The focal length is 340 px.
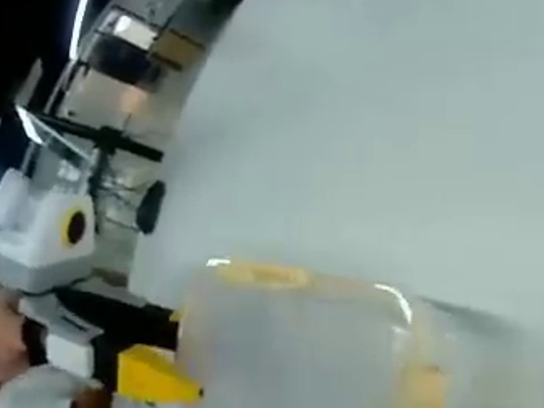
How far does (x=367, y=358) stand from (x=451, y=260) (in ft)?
0.255

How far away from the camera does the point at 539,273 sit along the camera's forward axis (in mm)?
121

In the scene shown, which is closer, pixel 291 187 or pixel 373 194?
pixel 373 194

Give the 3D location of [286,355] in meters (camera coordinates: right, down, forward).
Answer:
(0.007, 0.111, 0.236)

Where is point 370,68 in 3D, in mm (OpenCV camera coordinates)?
(78, -124, 280)

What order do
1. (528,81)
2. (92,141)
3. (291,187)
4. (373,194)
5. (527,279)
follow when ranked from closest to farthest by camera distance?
1. (527,279)
2. (528,81)
3. (373,194)
4. (291,187)
5. (92,141)

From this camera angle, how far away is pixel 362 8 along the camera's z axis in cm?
33.9

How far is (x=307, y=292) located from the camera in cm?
23.9

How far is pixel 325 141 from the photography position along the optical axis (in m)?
0.288

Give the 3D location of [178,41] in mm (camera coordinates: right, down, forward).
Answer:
(-1488, -2385, 4495)

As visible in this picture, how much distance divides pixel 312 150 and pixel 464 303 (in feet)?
0.619

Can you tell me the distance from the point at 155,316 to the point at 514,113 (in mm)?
280

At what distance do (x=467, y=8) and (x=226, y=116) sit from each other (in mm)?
358

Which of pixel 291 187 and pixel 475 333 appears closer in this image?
pixel 475 333

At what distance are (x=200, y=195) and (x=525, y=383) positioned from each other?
427mm

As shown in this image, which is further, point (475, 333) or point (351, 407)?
point (351, 407)

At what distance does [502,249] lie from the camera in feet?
0.462

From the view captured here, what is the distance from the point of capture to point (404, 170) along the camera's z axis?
0.210 m

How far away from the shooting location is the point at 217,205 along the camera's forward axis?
0.413m

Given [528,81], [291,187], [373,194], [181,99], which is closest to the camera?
[528,81]

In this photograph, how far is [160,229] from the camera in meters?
0.583

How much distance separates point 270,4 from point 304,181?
0.520m

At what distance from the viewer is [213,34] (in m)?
4.543
